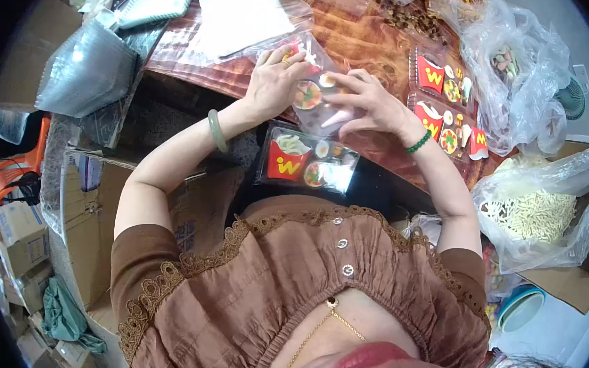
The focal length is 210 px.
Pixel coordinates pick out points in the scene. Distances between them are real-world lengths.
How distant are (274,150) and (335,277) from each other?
269mm

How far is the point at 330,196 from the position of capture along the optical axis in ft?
1.557

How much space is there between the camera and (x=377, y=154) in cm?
38.9

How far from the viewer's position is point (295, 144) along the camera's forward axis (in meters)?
0.406

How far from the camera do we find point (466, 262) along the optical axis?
0.679ft

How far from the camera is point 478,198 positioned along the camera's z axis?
1.352 feet

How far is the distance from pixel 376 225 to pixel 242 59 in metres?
0.367

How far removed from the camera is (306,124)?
1.200ft

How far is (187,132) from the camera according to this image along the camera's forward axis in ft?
0.929

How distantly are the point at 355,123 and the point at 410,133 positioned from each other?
0.096m

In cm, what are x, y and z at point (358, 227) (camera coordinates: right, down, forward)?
(7.1, 4.8, 22.5)

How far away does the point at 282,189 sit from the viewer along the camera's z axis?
1.432 feet

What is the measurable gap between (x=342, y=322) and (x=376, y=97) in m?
0.310

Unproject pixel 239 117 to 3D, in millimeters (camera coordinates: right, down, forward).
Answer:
(-80, -97, 294)

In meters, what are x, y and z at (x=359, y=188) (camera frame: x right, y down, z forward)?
(0.159, 0.010, 0.510)

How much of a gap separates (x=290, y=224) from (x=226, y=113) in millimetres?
189

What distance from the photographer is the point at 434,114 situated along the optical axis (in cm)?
35.7
